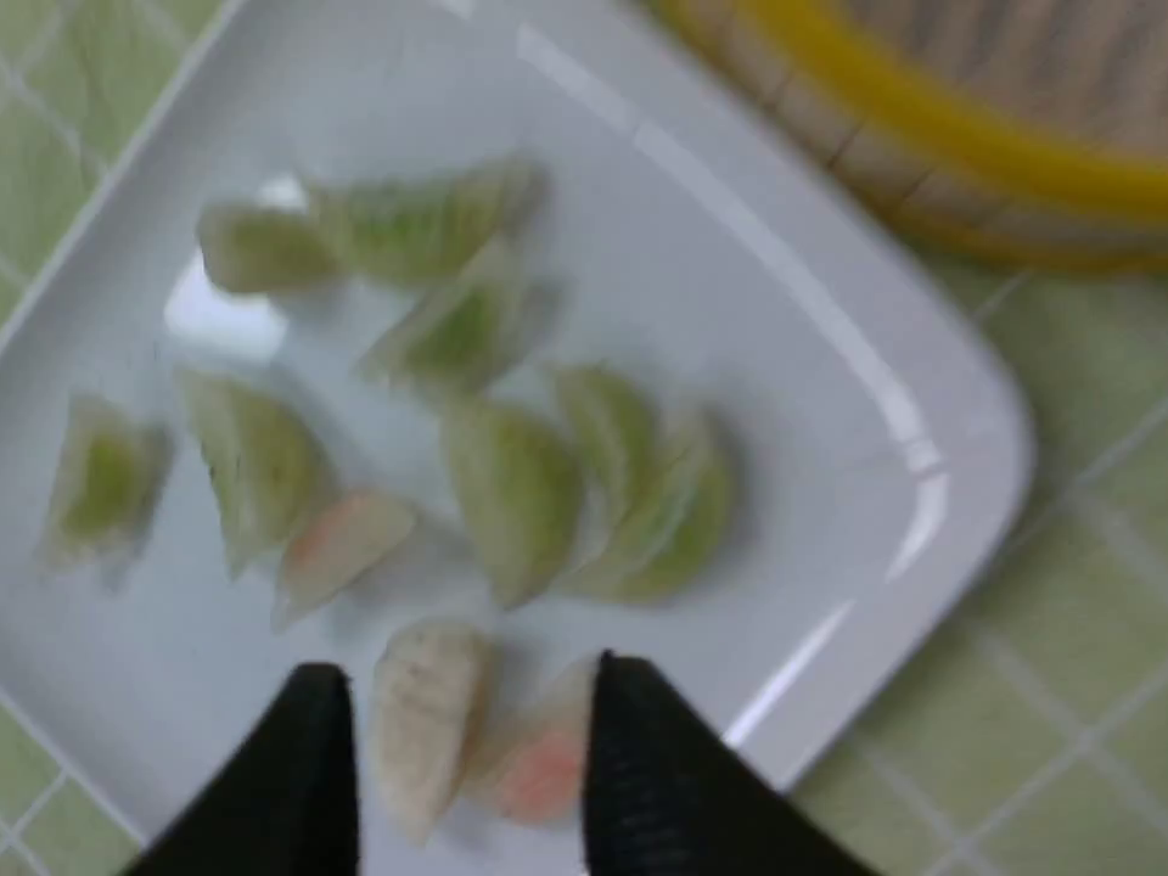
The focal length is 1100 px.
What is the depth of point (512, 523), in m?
0.286
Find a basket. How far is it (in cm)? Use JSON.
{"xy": [987, 111], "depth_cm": 20.8}
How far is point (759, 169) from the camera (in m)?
0.264
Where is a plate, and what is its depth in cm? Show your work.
Position in the image: (723, 275)
Endpoints: (124, 820), (757, 122)
Size in pixels = √((757 − 124)² + (820 − 122)²) = 942 px
True size ≈ 24.8 cm
Distance from the camera = focal length × true size ÷ size in pixels = 1100 × 24.8 ÷ 942 = 29.0 cm
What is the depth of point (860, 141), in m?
0.234
